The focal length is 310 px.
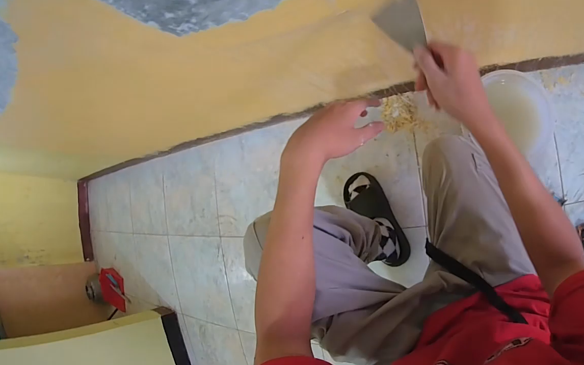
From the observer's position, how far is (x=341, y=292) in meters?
0.431

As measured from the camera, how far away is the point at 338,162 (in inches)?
37.58

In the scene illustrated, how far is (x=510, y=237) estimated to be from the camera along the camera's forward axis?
42.7cm

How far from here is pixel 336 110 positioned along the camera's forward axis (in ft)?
1.322

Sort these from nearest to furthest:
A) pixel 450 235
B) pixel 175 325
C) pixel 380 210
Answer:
pixel 450 235 < pixel 380 210 < pixel 175 325

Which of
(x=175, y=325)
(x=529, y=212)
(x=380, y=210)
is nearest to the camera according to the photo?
(x=529, y=212)

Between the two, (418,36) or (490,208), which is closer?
(418,36)

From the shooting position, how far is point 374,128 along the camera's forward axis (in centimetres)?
41.4

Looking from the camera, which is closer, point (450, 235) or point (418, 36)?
point (418, 36)

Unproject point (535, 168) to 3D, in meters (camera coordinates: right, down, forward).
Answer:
(0.618, -0.024, 0.627)

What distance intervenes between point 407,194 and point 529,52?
20.26 inches

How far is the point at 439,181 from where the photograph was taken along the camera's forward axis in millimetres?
547

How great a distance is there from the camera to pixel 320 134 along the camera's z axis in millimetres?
374

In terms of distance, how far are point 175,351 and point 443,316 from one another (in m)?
1.558

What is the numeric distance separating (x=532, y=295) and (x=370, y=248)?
1.182ft

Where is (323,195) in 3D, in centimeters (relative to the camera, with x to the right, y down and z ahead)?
(9.8, 4.0, 98.5)

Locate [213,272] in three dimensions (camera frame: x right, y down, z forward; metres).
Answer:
(-0.365, 0.395, 1.329)

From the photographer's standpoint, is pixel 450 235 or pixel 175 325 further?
pixel 175 325

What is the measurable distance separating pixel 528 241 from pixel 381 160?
0.585 metres

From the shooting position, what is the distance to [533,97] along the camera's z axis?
0.506 meters

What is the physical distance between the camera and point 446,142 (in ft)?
1.850

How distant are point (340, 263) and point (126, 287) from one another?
6.830 ft

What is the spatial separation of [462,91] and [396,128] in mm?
549
